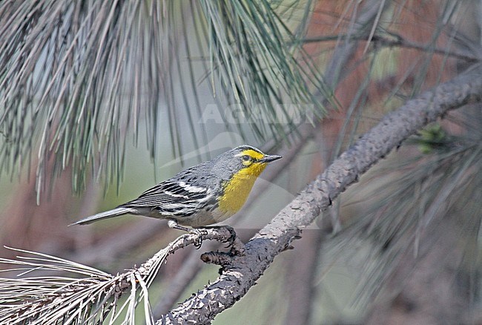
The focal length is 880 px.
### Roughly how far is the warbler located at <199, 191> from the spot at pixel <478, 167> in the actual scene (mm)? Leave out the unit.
165

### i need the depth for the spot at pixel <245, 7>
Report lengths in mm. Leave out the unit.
413

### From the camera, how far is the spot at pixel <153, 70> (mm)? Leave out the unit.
407

